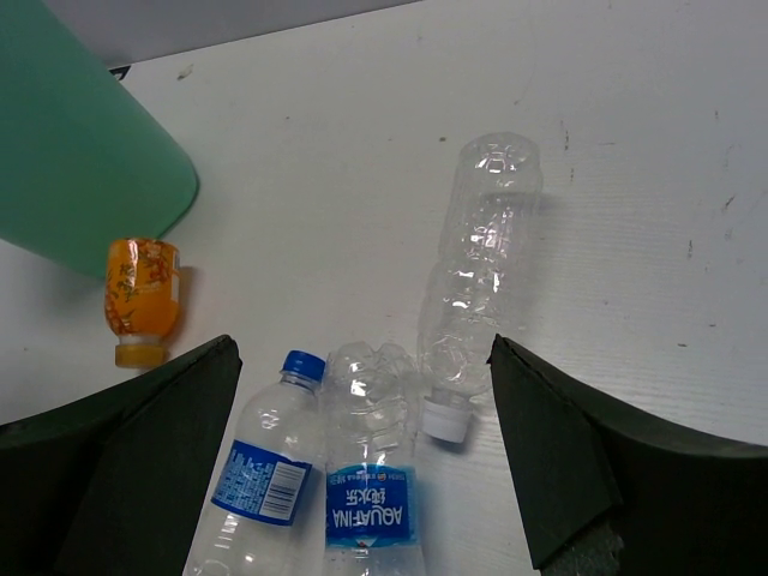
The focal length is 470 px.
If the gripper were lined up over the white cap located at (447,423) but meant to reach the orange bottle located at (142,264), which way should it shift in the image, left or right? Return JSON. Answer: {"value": "left"}
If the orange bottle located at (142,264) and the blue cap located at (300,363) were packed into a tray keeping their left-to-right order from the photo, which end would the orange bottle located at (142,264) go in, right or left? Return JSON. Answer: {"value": "left"}
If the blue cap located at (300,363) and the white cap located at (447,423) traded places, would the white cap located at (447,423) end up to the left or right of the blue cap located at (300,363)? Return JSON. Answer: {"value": "left"}
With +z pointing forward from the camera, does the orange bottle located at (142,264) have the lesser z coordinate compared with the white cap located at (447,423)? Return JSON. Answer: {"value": "no"}
